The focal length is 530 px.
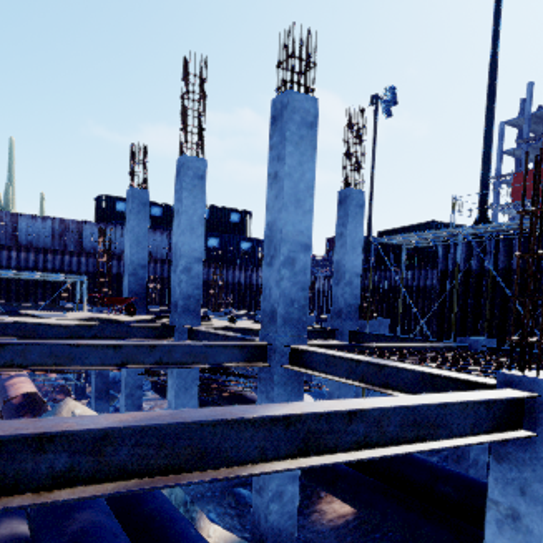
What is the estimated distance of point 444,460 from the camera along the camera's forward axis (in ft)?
45.0

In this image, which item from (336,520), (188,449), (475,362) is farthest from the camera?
(336,520)

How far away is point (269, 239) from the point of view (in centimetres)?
926

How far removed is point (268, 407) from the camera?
3452 millimetres

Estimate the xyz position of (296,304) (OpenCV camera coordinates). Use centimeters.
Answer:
(44, 61, 901)

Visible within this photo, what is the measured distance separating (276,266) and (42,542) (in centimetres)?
519

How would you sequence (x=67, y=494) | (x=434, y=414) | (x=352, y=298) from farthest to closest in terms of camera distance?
(x=352, y=298)
(x=434, y=414)
(x=67, y=494)

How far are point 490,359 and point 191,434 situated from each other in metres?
7.67

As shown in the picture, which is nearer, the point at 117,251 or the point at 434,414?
the point at 434,414

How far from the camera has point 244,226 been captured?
4713 cm

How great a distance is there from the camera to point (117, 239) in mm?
39459

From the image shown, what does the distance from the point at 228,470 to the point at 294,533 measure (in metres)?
6.65

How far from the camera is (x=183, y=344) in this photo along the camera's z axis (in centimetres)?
818

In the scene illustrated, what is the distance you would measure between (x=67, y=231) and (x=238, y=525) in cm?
2801

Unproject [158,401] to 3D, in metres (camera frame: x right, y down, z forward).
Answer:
(-5.28, 6.20, 24.78)

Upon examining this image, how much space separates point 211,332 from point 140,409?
7.21 metres

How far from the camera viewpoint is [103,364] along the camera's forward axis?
7.76 metres

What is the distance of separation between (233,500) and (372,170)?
27098mm

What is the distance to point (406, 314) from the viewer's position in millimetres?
31049

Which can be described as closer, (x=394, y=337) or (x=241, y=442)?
(x=241, y=442)

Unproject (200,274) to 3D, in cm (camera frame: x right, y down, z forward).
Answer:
(-176, 16, 1353)

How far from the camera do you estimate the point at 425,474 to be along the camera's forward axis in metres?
8.73

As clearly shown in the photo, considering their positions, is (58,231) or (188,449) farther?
(58,231)
